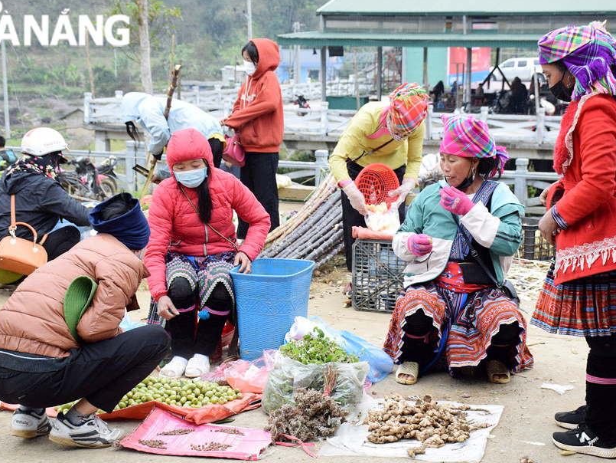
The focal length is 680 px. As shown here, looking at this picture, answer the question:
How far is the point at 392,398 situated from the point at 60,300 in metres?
1.75

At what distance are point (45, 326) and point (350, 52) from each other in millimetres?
48524

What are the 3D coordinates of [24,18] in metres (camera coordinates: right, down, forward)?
(-14.81, -11.09, 36.22)

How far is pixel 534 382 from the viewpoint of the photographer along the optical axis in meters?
3.96

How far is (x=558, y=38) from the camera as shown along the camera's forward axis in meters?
2.86

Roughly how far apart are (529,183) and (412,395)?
9.21m

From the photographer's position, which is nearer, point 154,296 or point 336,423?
point 336,423

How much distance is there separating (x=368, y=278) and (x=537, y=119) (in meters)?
11.7

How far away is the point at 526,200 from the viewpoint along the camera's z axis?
1184cm

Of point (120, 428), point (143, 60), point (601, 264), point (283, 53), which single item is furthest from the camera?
point (283, 53)

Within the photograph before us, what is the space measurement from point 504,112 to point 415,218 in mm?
17287

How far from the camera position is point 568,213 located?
9.35 ft

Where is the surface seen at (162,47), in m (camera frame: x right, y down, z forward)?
(-9.23, -11.65, 43.82)

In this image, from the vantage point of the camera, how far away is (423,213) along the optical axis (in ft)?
13.4

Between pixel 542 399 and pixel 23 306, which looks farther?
pixel 542 399

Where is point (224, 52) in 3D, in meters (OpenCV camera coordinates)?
(-5.74, -12.31, 47.37)

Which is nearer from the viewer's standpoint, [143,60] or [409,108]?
[409,108]

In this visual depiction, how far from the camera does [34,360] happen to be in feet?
9.68

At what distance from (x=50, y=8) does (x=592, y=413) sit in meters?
42.8

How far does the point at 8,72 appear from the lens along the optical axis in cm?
3349

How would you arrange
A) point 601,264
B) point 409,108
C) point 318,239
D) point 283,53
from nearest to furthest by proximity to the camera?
1. point 601,264
2. point 409,108
3. point 318,239
4. point 283,53

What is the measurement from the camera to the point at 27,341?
116 inches

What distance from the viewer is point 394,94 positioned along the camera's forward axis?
5.23 m
